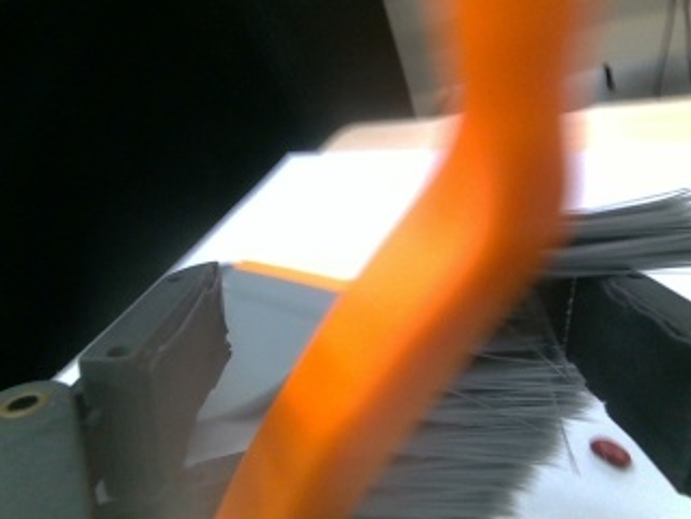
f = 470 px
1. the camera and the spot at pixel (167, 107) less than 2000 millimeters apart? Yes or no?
Yes
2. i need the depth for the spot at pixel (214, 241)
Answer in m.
Around 0.470 meters
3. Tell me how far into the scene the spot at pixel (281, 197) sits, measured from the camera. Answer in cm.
Around 48.0 centimeters
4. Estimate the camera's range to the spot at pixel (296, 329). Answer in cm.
Around 32.0 centimeters
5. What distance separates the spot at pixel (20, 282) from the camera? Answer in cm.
Around 62.6 centimeters
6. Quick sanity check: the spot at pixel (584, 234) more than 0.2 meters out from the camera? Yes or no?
No
